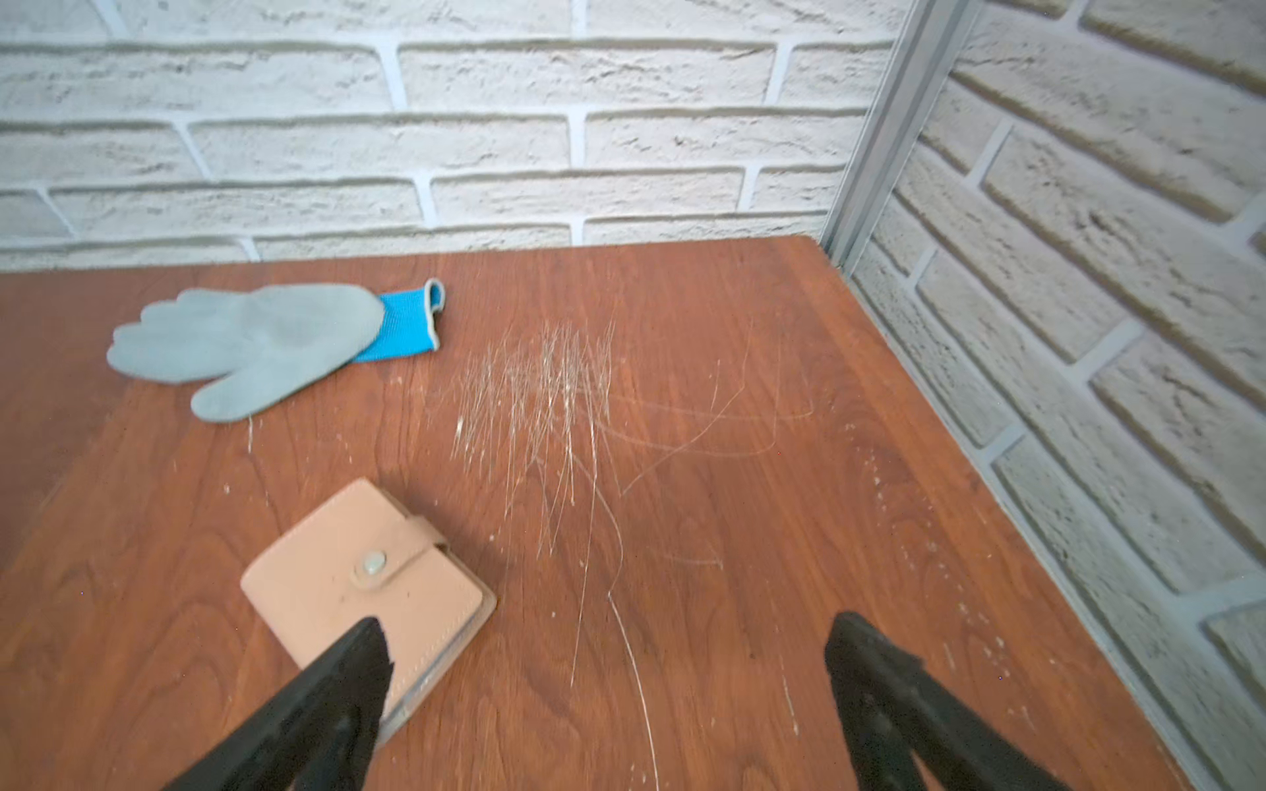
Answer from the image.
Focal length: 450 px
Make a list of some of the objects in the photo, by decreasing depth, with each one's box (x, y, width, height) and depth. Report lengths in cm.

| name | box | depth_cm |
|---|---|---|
| gray and blue glove | [107, 279, 337, 144] | 33.3 |
| beige leather wallet | [241, 479, 255, 266] | 22.9 |

